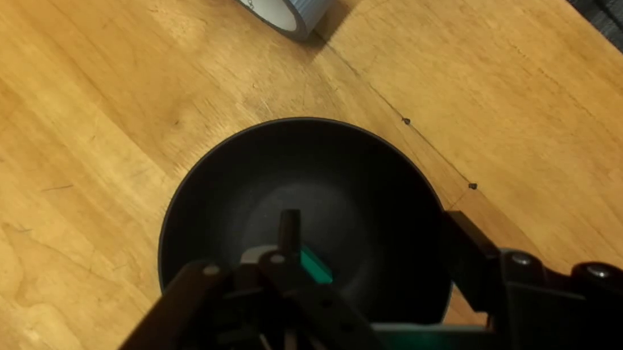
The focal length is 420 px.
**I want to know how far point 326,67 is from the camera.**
12.2 inches

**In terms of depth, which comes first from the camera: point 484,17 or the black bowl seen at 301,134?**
The black bowl seen at 301,134

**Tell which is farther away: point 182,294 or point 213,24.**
Point 213,24

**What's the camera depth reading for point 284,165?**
11.4 inches

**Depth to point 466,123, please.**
12.2 inches

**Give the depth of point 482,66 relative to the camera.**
12.2 inches

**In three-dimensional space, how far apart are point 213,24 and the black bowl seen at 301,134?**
4.6 inches

